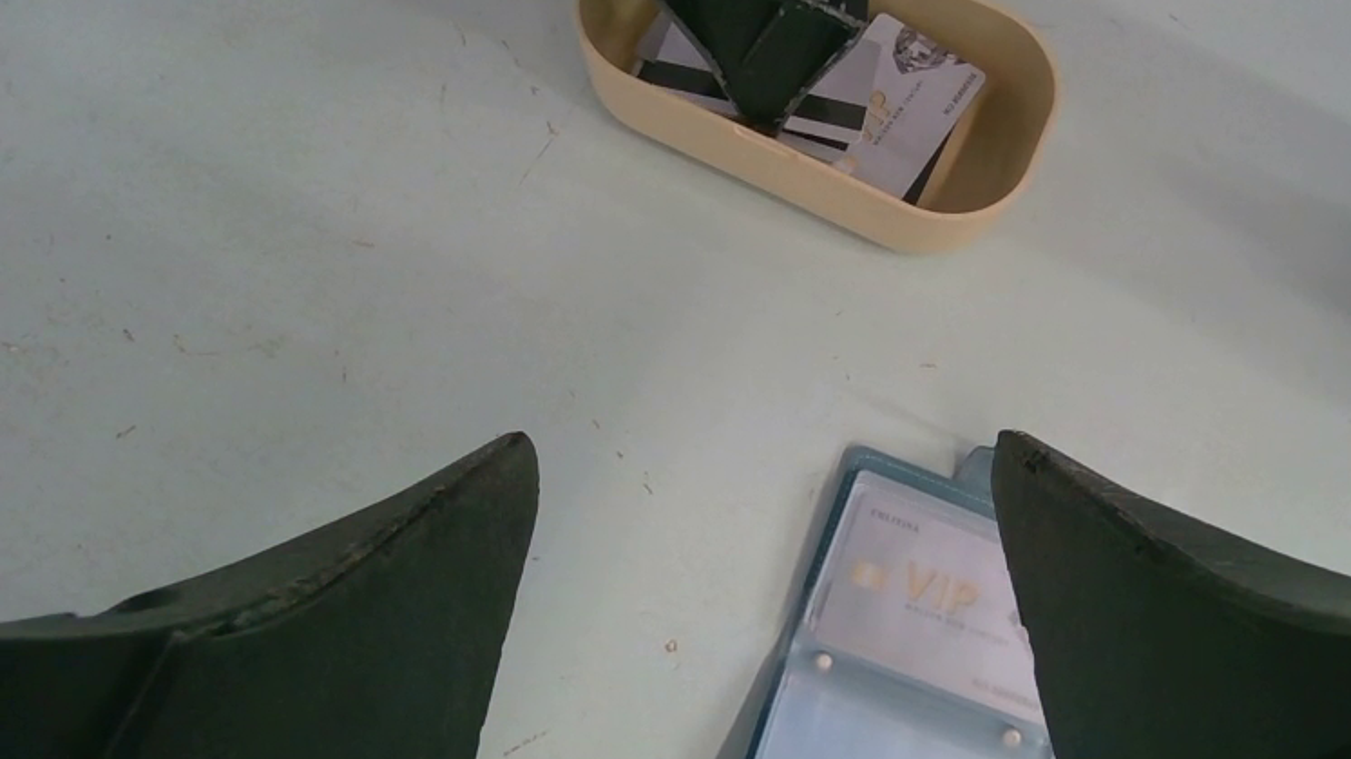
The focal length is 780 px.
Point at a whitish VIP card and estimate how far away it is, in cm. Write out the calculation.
Pixel: (913, 609)
Opposite edges: (918, 682), (980, 517)
Apparent size = sqrt((980 - 918)^2 + (682 - 517)^2) = 176 px
True size ≈ 6.1 cm
Depth = focal length * true size / apparent size = 780 * 6.1 / 176 = 27.0 cm
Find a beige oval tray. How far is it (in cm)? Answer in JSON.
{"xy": [984, 165], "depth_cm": 32.1}
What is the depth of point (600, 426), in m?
0.295
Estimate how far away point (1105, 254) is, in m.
0.334
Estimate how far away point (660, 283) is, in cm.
31.3
